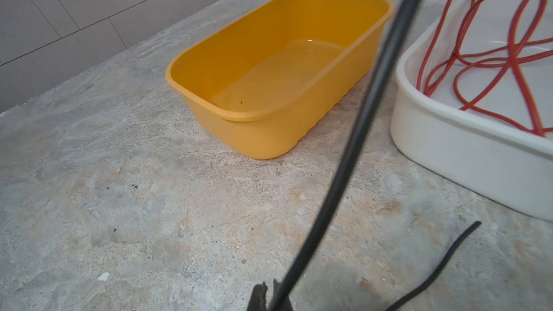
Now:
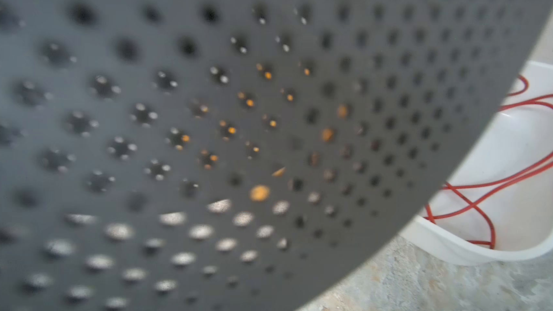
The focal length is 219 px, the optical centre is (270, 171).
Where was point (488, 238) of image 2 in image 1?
out of view
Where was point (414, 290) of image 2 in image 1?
[495, 256]
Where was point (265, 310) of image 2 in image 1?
moved
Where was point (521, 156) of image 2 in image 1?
out of view
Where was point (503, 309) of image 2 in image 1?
out of view
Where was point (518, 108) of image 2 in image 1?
out of view
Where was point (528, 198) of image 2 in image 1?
out of view
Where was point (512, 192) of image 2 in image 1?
out of view
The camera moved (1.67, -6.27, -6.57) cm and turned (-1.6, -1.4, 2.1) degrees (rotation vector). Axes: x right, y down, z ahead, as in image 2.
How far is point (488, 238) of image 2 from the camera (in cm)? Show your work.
Same point in image 1: out of view, so can't triangulate
Depth ~ 21.2 cm
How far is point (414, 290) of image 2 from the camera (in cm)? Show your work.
Same point in image 1: (495, 256)
Lens distortion: small, but non-square pixels can throw off triangulation
Depth ~ 20.8 cm
